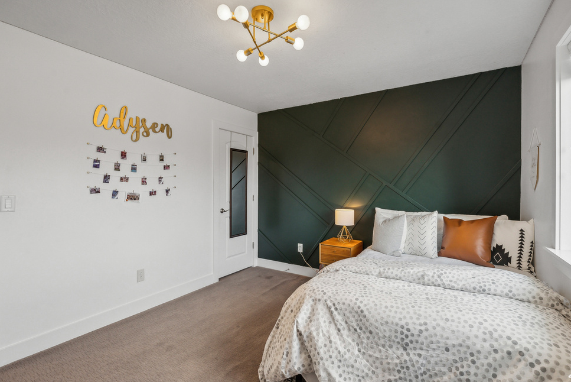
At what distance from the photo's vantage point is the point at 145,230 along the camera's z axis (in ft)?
9.64

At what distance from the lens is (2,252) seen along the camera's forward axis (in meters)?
2.05

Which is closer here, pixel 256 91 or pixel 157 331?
pixel 157 331

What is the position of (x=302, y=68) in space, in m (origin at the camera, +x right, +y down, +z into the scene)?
(0.17, -1.21, 2.76)

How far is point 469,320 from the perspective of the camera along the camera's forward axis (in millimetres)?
1316

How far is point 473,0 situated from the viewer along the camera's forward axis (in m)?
1.71

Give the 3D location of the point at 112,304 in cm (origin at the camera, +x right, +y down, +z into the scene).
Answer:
(-163, 107, 267)

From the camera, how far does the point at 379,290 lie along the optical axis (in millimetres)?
1658

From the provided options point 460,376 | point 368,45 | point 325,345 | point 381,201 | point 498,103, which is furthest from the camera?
point 381,201

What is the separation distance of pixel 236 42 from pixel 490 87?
251cm

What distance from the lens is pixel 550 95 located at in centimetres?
182

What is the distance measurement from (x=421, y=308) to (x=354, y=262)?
759 mm

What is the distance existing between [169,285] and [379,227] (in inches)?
94.5

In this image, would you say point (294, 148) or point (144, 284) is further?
point (294, 148)

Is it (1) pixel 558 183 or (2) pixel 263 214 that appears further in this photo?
(2) pixel 263 214

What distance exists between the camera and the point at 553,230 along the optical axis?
1.71m

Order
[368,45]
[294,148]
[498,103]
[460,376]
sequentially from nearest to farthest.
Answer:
[460,376] → [368,45] → [498,103] → [294,148]

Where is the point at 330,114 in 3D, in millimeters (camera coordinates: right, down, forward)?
(611, -1034, 3758)

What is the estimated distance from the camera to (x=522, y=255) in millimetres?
2240

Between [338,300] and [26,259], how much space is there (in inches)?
92.0

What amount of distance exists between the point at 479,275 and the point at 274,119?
3.35 m

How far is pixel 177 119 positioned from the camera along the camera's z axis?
128 inches

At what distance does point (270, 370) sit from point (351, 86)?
9.53 ft
